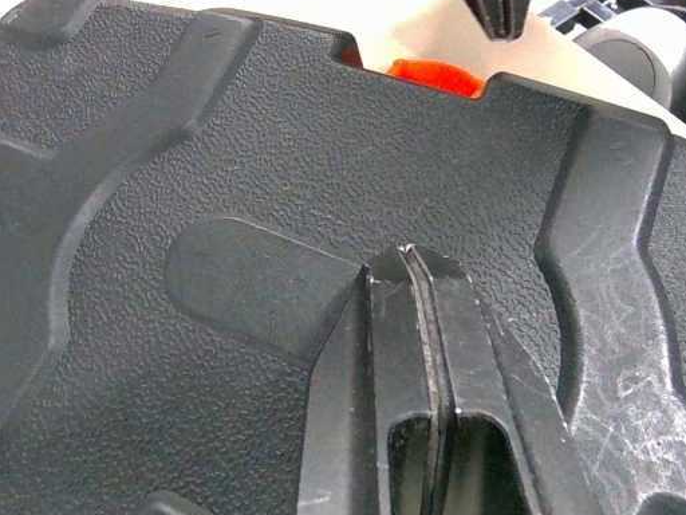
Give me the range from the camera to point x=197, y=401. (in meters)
0.100 meters.
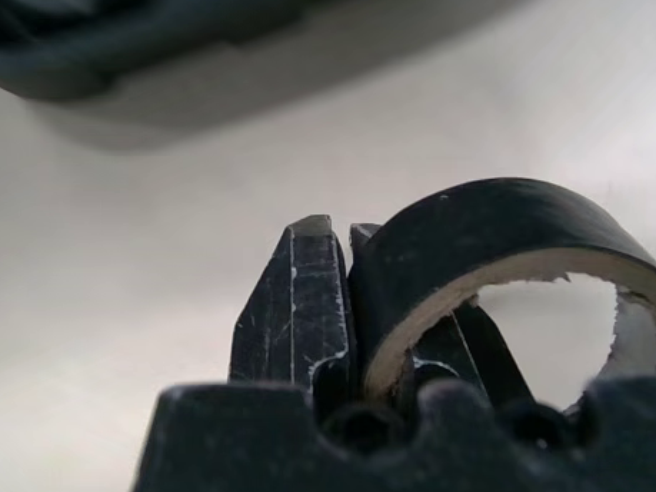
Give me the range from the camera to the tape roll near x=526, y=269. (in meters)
0.062 meters.
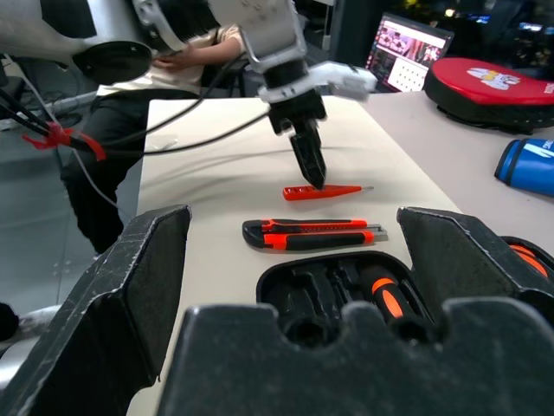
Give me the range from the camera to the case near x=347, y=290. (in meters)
0.299 meters.
